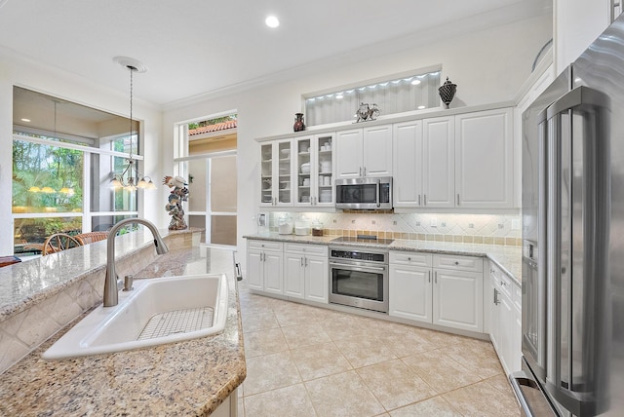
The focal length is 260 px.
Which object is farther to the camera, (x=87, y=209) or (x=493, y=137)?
(x=87, y=209)

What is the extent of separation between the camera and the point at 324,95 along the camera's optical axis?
407 centimetres

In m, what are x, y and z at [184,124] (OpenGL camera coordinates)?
(-2.66, 1.77, -5.54)

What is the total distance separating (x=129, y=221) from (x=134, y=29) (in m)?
3.17

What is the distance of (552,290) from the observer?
0.83m

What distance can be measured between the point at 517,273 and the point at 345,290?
1850 mm

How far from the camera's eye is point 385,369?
2186 mm

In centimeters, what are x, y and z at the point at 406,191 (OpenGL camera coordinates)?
(112, 20, -315)

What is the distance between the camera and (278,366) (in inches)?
87.6

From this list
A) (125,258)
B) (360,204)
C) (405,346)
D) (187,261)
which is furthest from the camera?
(360,204)

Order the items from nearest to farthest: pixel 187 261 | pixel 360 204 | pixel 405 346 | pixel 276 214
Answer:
pixel 187 261 < pixel 405 346 < pixel 360 204 < pixel 276 214

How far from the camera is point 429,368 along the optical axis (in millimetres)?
2197

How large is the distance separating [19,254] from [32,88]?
2.36m

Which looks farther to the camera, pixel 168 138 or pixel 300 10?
pixel 168 138

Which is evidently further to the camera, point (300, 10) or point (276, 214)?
point (276, 214)

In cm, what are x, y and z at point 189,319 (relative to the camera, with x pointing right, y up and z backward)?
(-64, -58, -139)

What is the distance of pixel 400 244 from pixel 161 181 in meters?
5.04

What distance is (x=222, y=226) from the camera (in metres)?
5.15

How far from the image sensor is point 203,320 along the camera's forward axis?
1354mm

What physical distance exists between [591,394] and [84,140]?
621 centimetres

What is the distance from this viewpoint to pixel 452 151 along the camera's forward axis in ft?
9.50

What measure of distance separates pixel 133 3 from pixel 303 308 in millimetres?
3909

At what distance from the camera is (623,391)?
2.00 feet
